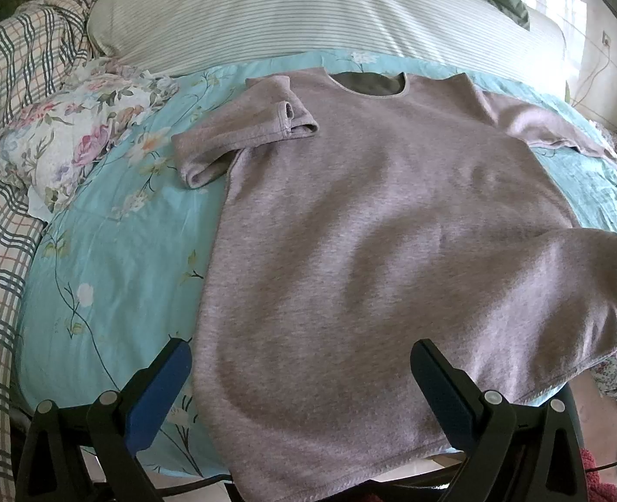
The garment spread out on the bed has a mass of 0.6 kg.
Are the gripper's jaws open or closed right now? The jaws are open, with a wide gap between them.
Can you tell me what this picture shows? A mauve long-sleeved garment is spread out on a bed with a light blue floral sheet, with black gripper jaws reaching in from the bottom of the view.
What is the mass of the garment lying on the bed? 0.6 kg
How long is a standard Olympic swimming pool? A standard Olympic swimming pool is 50 metres long.
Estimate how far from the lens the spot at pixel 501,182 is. ~26.6 centimetres
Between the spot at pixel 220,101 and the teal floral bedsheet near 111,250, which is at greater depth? the spot at pixel 220,101
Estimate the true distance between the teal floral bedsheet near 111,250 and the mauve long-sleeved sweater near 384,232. ~28.9 centimetres
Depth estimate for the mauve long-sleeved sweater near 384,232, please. ~22.7 centimetres
